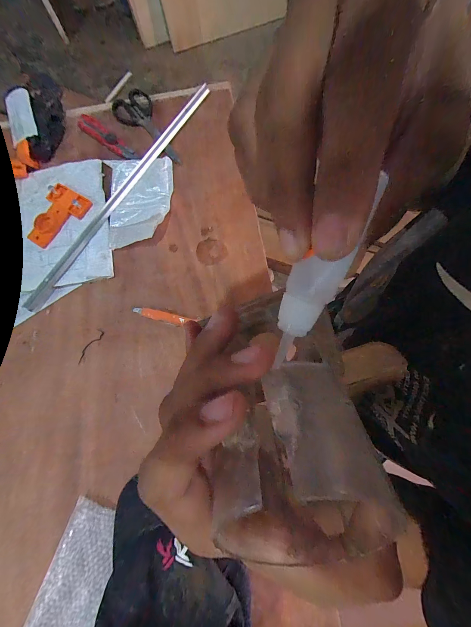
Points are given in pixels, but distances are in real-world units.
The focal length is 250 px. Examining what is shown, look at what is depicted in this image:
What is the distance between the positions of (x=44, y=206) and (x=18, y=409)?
1.166 feet

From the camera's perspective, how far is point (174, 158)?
1.562ft

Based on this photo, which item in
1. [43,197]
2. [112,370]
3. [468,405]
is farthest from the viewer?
[43,197]

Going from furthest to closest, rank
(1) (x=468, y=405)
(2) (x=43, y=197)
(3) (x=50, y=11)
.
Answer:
(3) (x=50, y=11) > (2) (x=43, y=197) > (1) (x=468, y=405)

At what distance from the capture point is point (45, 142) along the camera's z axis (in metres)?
0.49

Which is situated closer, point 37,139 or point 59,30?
point 37,139

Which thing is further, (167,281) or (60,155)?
(60,155)

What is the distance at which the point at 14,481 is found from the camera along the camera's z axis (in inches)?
14.93

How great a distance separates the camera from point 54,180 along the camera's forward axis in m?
0.46

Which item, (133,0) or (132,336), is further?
(133,0)

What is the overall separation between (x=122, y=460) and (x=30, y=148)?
1.940 feet

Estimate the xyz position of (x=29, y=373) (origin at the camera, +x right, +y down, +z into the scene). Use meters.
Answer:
(-0.339, 0.098, 0.406)

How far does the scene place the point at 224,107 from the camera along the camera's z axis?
0.51 meters

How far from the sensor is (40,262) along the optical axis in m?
0.44

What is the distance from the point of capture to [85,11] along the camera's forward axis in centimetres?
152.4

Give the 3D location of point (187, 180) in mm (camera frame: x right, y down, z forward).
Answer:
(-93, -256, 477)

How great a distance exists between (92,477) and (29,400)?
16.1 centimetres

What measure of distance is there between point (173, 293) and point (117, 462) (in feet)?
0.91

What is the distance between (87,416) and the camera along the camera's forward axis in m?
0.40

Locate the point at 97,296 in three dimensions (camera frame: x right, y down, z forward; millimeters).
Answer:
(-239, -30, 430)

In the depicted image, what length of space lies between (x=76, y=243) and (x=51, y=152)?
217 millimetres

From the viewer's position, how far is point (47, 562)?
349 millimetres

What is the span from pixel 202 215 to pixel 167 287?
15.2 centimetres
